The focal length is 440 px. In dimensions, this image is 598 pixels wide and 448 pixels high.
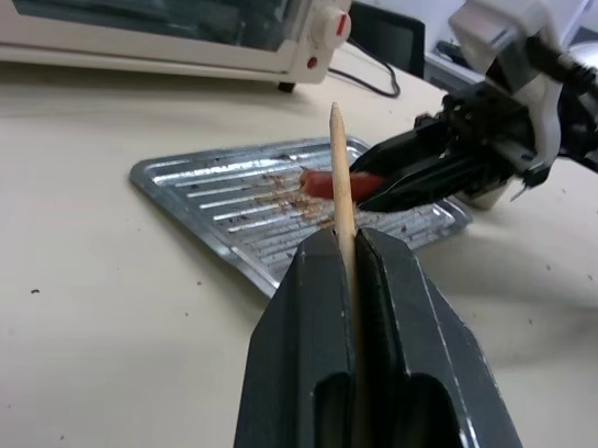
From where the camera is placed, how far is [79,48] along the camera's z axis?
28.3 cm

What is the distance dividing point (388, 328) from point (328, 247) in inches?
0.87

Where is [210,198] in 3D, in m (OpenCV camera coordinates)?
(-0.050, -0.015, 0.245)

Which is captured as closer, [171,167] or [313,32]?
[171,167]

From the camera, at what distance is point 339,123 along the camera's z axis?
0.17 meters

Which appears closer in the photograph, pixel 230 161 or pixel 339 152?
pixel 339 152

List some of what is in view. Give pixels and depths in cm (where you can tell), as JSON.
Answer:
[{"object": "sausage", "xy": [319, 183]}, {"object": "tray", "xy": [218, 210], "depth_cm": 23.9}]

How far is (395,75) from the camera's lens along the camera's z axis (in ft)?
2.42

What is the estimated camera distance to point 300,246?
0.271 ft

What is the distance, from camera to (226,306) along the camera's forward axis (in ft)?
0.61

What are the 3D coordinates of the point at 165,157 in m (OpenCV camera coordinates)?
(-0.081, -0.040, 0.264)

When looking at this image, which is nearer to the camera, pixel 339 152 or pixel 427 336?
pixel 427 336

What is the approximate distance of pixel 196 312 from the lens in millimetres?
178

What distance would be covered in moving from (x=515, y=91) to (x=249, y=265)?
16.9 cm

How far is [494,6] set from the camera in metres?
0.19

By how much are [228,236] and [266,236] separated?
0.80 inches

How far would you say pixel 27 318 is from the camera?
0.15 m

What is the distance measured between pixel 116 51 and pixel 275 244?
0.18 metres
